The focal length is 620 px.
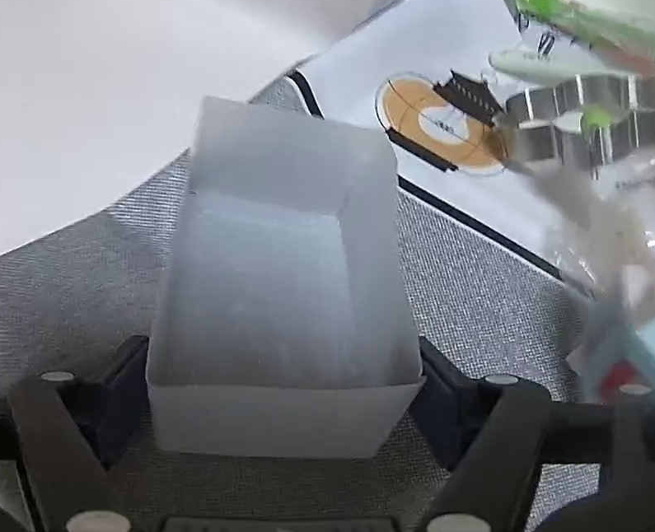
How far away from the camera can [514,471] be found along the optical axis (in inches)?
3.03

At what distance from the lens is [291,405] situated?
122 mm

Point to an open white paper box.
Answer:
(283, 287)

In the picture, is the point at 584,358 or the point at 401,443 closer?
the point at 401,443

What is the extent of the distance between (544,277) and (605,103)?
0.264 feet

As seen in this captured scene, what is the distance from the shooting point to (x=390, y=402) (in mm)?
122

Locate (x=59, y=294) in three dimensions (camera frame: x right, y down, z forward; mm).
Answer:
(-78, 10, 168)

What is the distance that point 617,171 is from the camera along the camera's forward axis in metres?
0.212

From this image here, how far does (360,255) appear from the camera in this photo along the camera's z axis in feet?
0.644

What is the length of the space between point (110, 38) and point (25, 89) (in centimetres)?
5.8

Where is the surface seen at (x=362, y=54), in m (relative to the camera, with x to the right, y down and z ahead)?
(0.016, -0.092, 0.256)

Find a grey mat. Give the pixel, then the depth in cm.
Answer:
(35, 303), 16.3 cm

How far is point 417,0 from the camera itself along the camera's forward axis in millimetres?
273

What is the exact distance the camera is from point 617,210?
20.0 centimetres

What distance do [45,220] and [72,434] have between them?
6.20 inches

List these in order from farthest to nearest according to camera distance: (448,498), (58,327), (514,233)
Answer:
(514,233) > (58,327) > (448,498)

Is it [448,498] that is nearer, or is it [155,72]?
[448,498]

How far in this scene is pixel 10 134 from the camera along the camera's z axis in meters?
0.240

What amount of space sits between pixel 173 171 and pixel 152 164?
40 millimetres
